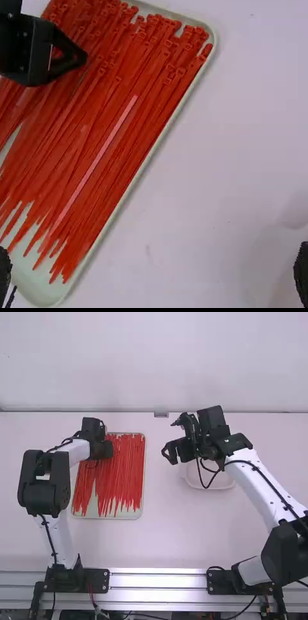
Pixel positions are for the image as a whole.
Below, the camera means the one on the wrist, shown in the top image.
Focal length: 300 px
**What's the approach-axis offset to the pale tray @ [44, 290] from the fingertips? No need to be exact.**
Around 6 inches.

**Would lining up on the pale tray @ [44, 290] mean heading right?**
No.

